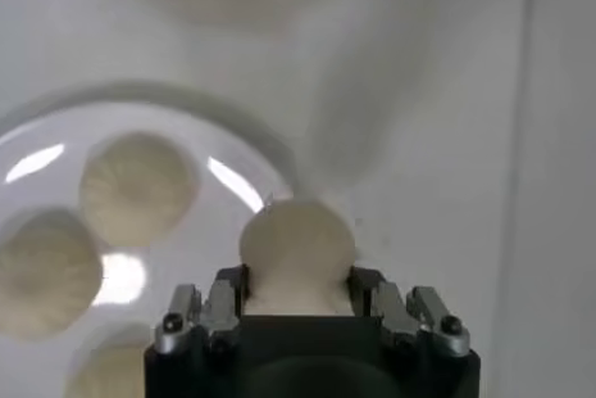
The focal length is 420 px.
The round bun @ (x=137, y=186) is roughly 4.0 in across.
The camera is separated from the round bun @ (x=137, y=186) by 15.1 in.
